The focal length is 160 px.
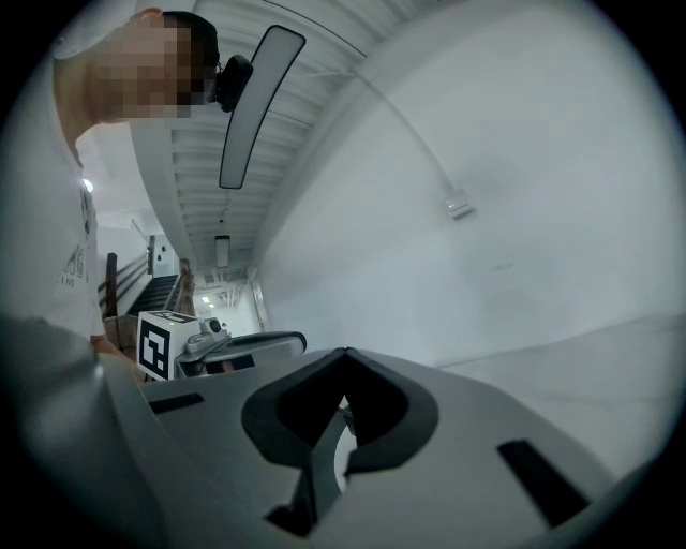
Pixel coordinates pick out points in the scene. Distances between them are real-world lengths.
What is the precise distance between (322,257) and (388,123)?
93.6 cm

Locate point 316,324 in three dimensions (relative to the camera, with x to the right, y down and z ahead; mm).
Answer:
(-239, 477, 1386)

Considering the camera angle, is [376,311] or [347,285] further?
[347,285]

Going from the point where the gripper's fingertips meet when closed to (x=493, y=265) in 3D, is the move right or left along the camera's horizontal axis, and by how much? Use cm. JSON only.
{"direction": "right", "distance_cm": 52.7}

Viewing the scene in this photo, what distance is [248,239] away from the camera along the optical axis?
269.1cm

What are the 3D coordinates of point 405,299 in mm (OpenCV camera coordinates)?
(292, 136, 725)

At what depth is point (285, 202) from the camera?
1581mm

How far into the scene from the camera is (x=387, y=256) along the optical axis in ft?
2.532

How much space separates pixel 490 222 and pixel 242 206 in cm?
238.5

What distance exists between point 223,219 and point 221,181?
3.842ft

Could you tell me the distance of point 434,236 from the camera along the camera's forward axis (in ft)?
1.940

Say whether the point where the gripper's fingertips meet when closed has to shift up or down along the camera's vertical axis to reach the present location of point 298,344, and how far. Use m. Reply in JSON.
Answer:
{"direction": "down", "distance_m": 0.027}

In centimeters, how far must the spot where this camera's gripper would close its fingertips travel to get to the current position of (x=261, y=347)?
8.9

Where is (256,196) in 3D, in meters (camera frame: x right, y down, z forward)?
(-1.078, -0.920, 1.762)

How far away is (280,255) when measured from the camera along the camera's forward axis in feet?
5.996

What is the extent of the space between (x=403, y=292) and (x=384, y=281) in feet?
0.379

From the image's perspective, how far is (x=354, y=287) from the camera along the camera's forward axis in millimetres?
973

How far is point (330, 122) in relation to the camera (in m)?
0.933

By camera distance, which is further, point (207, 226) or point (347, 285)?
point (207, 226)

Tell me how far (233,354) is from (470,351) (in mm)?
768

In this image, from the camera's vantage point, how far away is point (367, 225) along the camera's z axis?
83.8cm

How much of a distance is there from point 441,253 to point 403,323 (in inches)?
14.82

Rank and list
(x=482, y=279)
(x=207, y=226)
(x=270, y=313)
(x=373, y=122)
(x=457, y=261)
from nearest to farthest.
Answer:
(x=482, y=279), (x=457, y=261), (x=373, y=122), (x=207, y=226), (x=270, y=313)

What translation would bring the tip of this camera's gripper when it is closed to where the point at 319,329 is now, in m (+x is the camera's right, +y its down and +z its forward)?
(-0.199, 0.463, 1.249)

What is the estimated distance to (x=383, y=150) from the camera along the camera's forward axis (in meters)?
0.692

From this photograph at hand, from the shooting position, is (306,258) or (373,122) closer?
(373,122)

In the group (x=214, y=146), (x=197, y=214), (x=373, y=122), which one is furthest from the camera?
(x=197, y=214)
